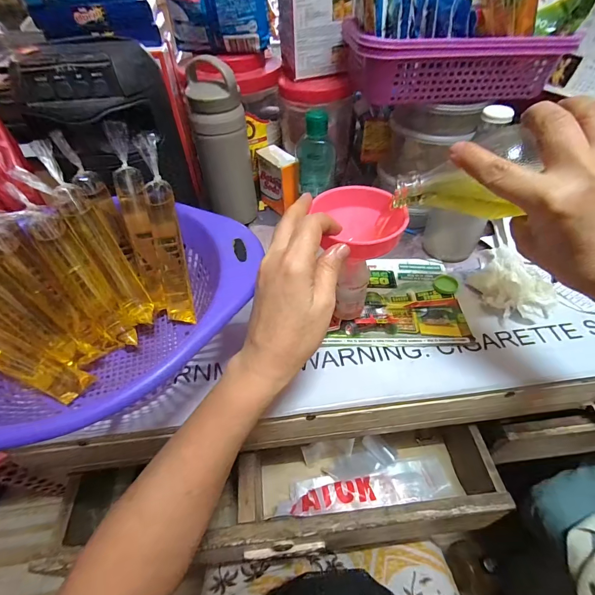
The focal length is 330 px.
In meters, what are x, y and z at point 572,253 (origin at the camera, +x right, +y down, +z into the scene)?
(0.178, -0.028, 0.216)

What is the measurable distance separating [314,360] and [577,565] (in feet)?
1.71

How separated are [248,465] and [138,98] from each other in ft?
1.29

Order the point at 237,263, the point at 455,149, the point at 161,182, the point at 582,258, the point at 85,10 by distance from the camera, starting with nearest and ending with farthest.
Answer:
the point at 582,258, the point at 455,149, the point at 237,263, the point at 161,182, the point at 85,10

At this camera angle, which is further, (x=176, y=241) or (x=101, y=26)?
(x=101, y=26)

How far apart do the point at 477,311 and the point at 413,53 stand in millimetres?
277

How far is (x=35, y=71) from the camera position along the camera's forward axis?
30.4 centimetres

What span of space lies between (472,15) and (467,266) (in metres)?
0.26

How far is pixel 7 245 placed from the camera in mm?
301

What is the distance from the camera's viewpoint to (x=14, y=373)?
0.30 metres

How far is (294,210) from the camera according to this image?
0.28 m

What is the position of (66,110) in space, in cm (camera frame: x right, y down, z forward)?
(-21.6, -17.5, 31.9)

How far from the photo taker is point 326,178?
46.5 cm

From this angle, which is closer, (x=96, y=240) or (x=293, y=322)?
(x=293, y=322)

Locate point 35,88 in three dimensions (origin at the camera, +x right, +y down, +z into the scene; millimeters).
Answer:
(-239, -191, 310)

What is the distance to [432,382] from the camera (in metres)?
0.33

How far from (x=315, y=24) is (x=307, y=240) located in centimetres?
31.2

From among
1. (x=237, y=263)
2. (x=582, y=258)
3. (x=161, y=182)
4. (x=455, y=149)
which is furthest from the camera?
(x=161, y=182)

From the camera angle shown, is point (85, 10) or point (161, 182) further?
point (85, 10)

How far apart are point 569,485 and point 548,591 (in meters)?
0.28

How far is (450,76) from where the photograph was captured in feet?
1.14

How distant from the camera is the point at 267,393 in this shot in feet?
0.78

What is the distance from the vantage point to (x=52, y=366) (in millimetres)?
315
